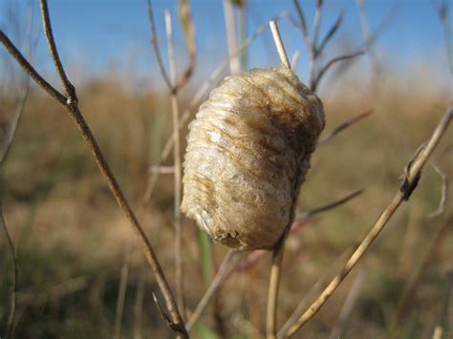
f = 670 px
the praying mantis egg case at pixel x=250, y=156 - width ... 1.8 cm.
longest side of the praying mantis egg case at pixel x=250, y=156 ... 2.7 cm.
viewer distance to the thin bare branch at pixel x=177, y=164 ... 13.7 cm.
